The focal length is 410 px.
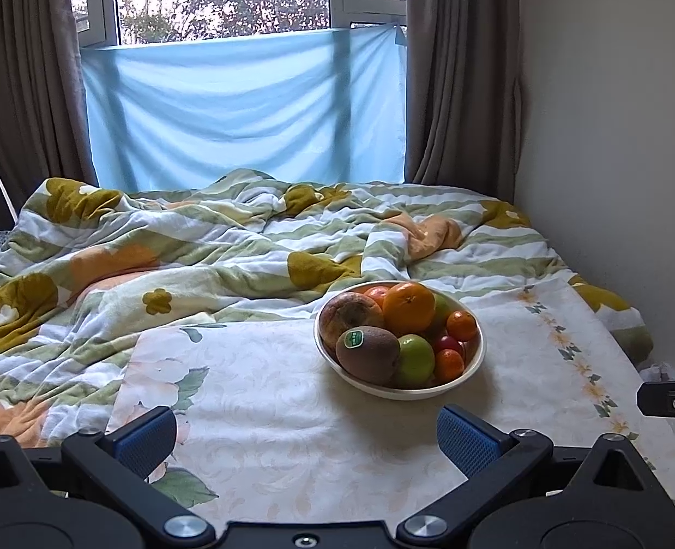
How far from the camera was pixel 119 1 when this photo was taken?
3.869ft

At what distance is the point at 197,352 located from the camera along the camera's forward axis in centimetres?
46.1

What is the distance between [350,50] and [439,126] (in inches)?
18.00

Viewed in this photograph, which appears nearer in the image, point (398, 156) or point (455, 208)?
point (455, 208)

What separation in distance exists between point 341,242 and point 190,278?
0.398m

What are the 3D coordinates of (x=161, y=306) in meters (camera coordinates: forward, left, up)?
(0.795, 0.368, -0.063)

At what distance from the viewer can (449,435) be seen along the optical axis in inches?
4.98

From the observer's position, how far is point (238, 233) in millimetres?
1032

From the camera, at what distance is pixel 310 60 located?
1427 millimetres

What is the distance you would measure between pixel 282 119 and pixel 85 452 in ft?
5.255

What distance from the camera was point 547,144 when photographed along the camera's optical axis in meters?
1.236

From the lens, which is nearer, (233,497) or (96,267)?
(233,497)

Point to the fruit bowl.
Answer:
(437, 389)

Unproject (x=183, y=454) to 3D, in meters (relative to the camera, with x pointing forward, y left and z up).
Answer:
(0.336, 0.144, -0.168)

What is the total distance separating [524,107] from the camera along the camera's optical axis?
4.367 ft

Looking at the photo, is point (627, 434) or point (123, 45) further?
point (123, 45)

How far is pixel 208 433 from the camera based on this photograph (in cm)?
36.2

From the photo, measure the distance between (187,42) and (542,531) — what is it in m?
1.676
